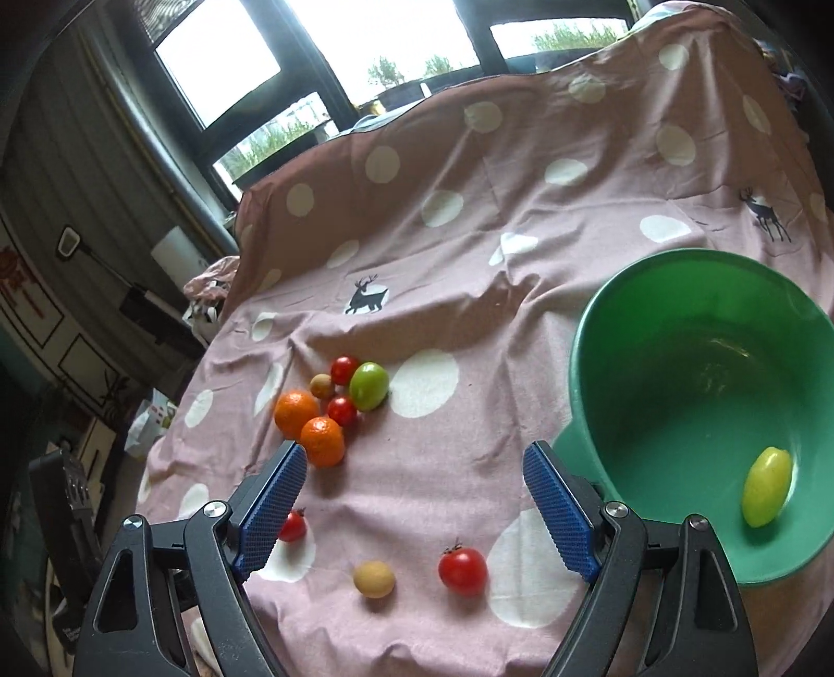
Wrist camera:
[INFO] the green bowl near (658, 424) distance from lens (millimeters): 168
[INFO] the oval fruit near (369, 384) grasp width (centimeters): 4.0
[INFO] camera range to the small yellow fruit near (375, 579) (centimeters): 16.5
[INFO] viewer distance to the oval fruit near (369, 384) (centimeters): 28.1
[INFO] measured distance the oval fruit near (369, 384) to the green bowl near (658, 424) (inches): 9.2
